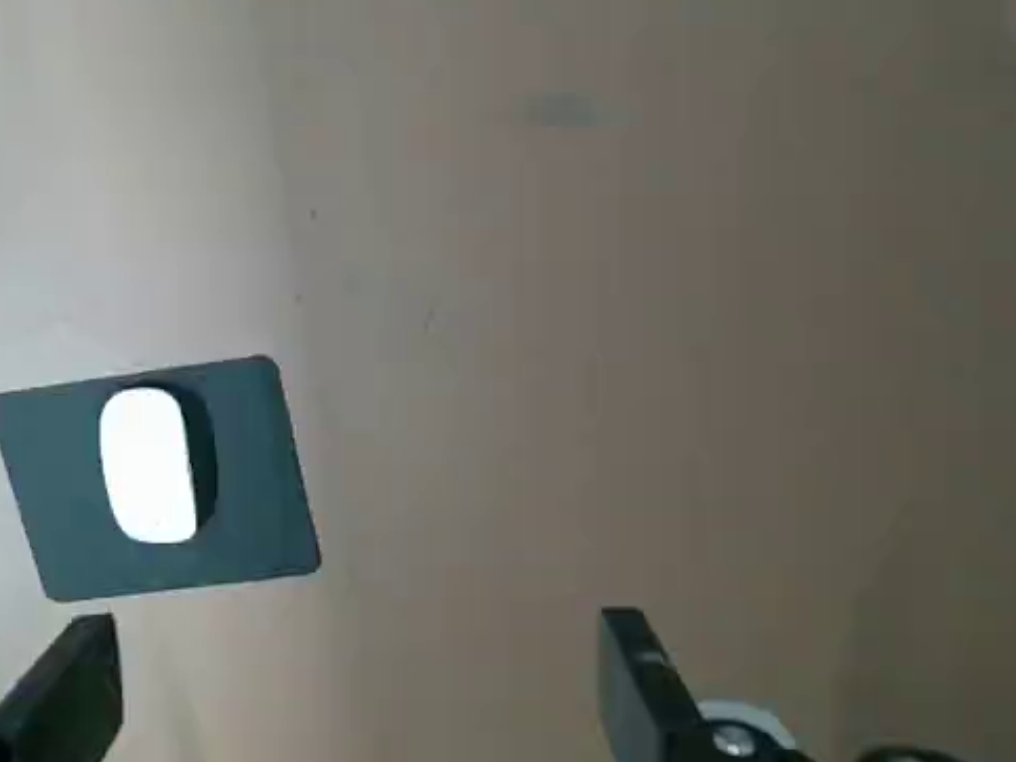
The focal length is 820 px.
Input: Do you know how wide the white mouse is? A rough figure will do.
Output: 59 millimetres
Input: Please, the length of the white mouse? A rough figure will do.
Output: 109 millimetres
